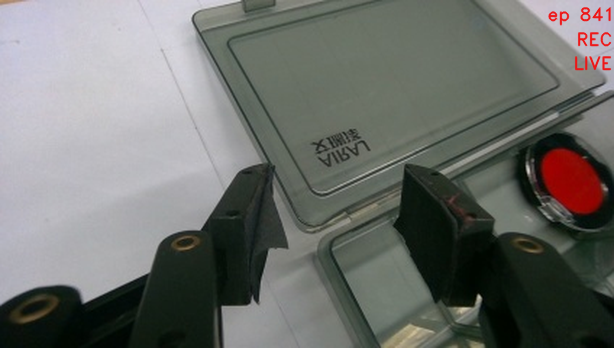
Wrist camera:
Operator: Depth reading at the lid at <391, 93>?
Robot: 19.0 centimetres
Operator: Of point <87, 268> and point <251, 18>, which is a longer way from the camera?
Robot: point <251, 18>
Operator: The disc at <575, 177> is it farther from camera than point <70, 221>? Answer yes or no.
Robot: yes
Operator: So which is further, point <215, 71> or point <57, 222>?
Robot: point <215, 71>
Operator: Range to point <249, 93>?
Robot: 17.2 centimetres
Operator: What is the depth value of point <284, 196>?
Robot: 15.7 centimetres
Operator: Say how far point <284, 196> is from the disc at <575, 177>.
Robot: 16.9 centimetres
